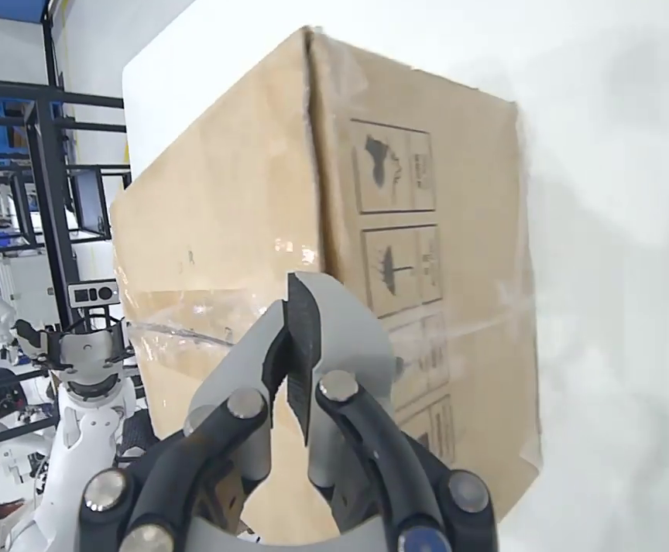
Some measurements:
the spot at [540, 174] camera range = 23.0 centimetres
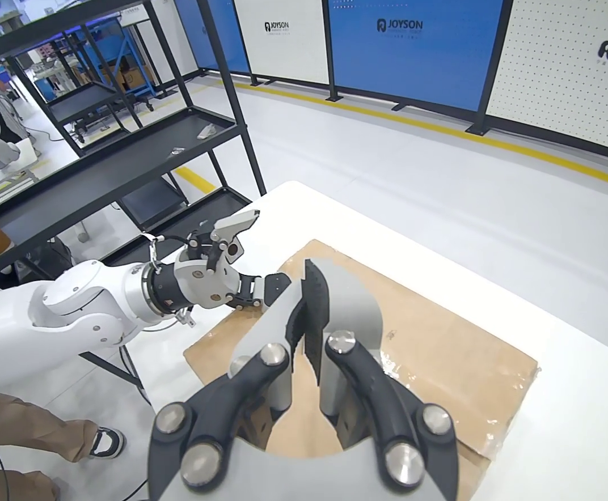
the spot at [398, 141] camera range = 210.7 centimetres
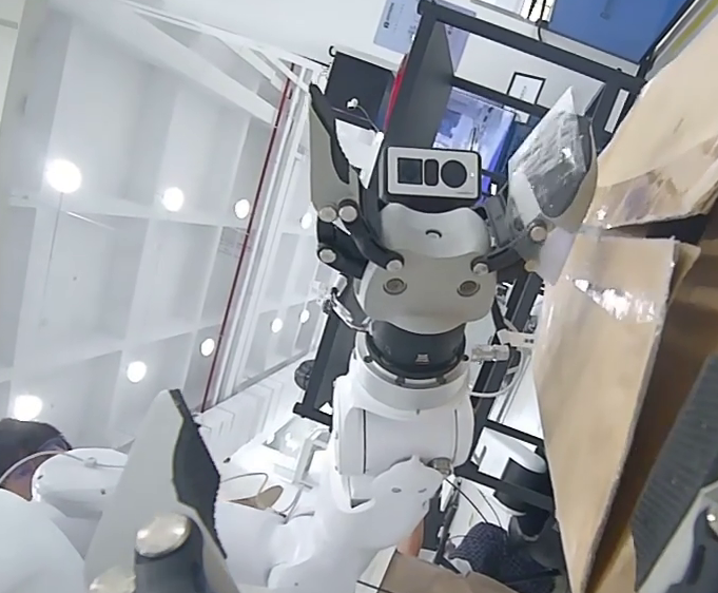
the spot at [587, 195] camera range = 22.1 centimetres
